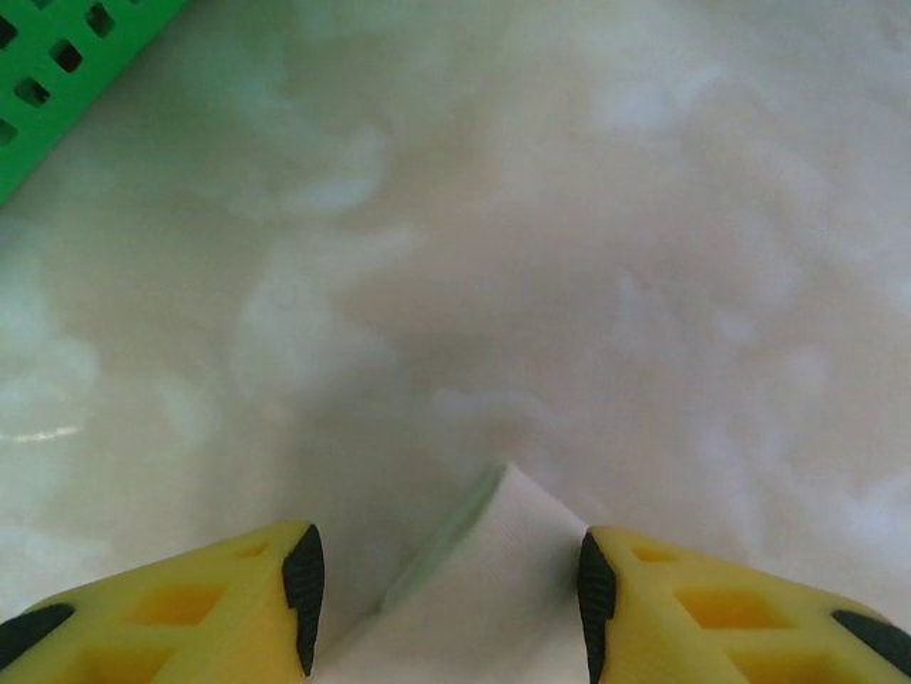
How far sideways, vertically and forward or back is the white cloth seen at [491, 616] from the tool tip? 7 millimeters right, 14 millimeters down, 1 millimeter back
